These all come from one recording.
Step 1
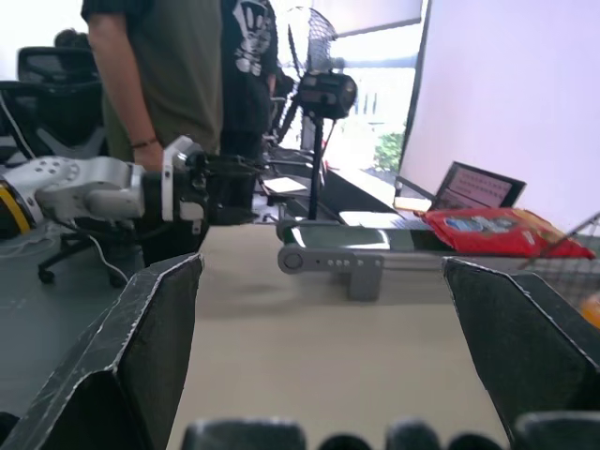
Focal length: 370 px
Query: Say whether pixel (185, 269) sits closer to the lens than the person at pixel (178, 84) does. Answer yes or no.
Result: Yes.
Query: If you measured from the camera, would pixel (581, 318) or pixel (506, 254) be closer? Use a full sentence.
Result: In this photo, of pixel (581, 318) and pixel (506, 254), the one closer to the camera is pixel (581, 318).
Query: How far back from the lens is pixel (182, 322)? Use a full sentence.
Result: Pixel (182, 322) appears at a camera distance of 8.3 centimeters.
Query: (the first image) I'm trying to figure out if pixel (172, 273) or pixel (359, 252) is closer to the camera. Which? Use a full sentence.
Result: Between pixel (172, 273) and pixel (359, 252), the one closer to the camera is pixel (172, 273).
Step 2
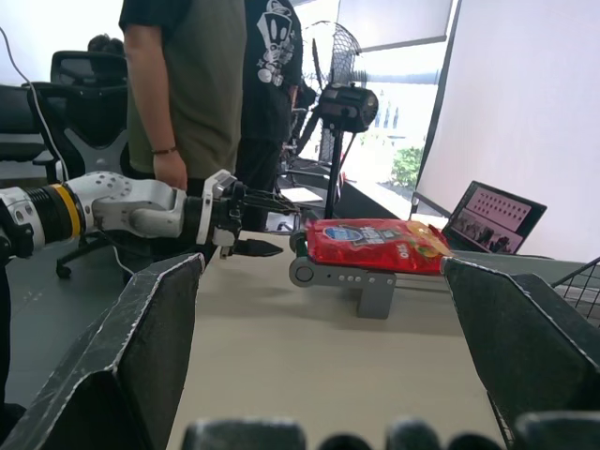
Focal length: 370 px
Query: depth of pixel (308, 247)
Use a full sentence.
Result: The z-distance from the camera to pixel (308, 247) is 47.6 centimeters.
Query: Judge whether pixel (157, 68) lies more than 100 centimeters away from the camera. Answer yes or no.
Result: No.
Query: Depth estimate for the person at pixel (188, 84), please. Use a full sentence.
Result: The depth of the person at pixel (188, 84) is 87.8 centimeters.
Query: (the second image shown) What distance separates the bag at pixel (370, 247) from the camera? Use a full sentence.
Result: The distance between the lens and the bag at pixel (370, 247) is 45.2 centimeters.
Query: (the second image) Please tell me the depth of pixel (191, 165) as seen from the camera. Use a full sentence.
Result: Pixel (191, 165) appears at a camera distance of 92.1 centimeters.
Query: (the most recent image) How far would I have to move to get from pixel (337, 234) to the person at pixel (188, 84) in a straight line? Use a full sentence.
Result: The 3D distance between pixel (337, 234) and the person at pixel (188, 84) comes to 61.4 centimeters.
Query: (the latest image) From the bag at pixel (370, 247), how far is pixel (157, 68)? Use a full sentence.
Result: The distance of the bag at pixel (370, 247) from pixel (157, 68) is about 66.4 centimeters.
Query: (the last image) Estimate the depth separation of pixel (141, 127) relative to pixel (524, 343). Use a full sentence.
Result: The depth of pixel (141, 127) exceeds that of pixel (524, 343) by 80.8 centimeters.
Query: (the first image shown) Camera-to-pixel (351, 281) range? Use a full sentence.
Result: Pixel (351, 281) appears at a camera distance of 45.9 centimeters.
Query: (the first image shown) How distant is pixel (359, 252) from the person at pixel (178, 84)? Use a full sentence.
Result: The Euclidean distance from the person at pixel (178, 84) to pixel (359, 252) measures 68.1 centimeters.
